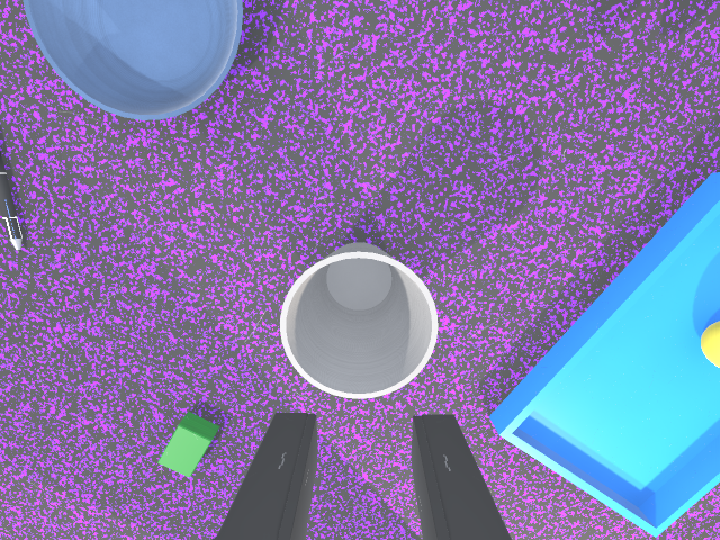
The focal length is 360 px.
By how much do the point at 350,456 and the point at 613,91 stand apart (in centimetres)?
34.2

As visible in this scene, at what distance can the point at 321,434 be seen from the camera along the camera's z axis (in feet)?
1.002

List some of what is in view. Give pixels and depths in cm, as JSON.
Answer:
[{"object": "tray", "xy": [636, 379], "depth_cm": 29.0}, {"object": "pen", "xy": [9, 209], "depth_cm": 25.3}, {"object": "bowl", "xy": [138, 51], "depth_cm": 23.1}, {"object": "cup", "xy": [359, 323], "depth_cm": 25.5}, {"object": "block", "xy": [188, 444], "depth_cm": 28.6}]

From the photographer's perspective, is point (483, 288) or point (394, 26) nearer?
point (394, 26)

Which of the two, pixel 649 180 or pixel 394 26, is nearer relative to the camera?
pixel 394 26

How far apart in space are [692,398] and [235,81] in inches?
16.91

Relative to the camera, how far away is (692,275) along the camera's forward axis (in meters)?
0.269

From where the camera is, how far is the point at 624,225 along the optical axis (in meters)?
0.263

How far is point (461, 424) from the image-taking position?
0.303 m

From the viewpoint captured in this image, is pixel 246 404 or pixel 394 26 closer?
pixel 394 26

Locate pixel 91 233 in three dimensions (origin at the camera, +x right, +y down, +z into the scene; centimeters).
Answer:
(-19.8, -2.7, 26.4)

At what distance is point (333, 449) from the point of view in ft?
1.014

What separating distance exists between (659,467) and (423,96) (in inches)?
14.51

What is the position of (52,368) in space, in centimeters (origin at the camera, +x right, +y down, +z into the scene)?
(-25.0, 8.0, 29.0)

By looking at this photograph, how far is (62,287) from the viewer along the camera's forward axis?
0.898ft

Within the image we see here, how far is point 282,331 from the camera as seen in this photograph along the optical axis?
0.178 meters

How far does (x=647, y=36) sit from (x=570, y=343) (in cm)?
21.4

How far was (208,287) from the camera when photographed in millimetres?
274
